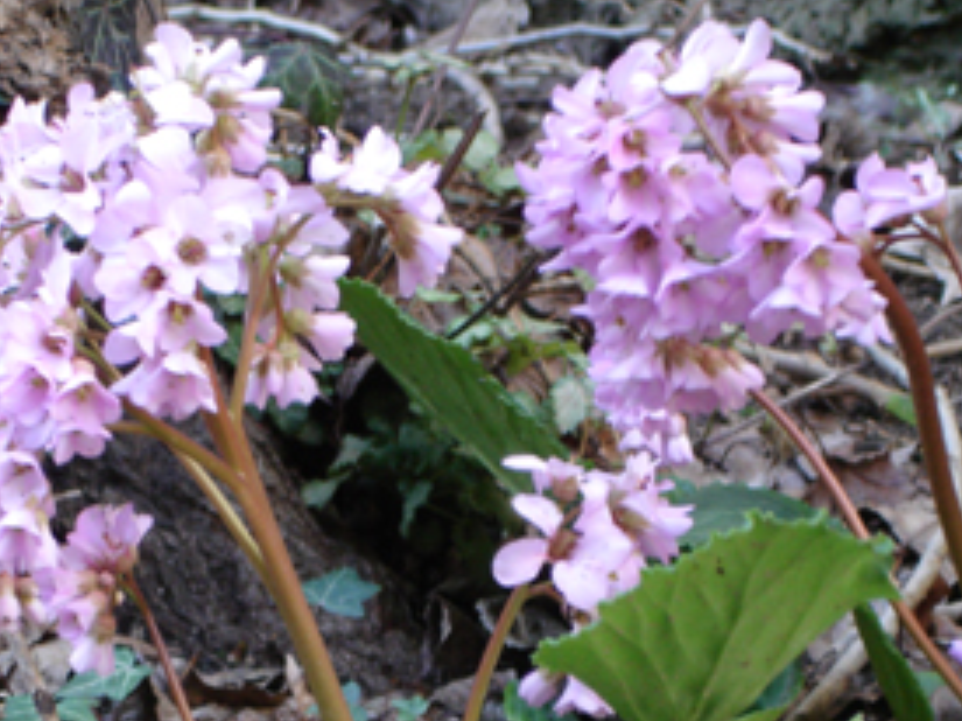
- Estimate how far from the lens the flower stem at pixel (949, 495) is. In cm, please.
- around 41.2 centimetres
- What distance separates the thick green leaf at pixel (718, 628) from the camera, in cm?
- around 36.3 centimetres
